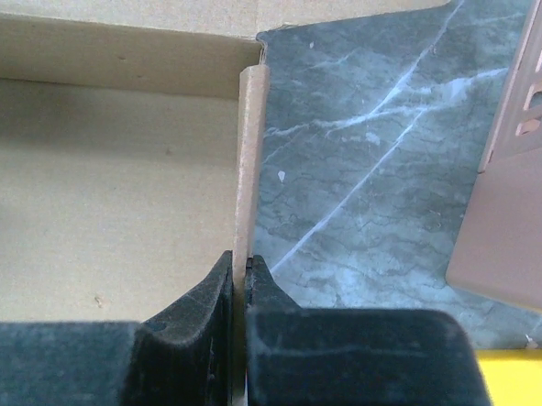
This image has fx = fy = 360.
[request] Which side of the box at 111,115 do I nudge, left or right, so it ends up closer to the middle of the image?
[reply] left
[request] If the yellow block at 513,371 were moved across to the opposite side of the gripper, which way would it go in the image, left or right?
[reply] left
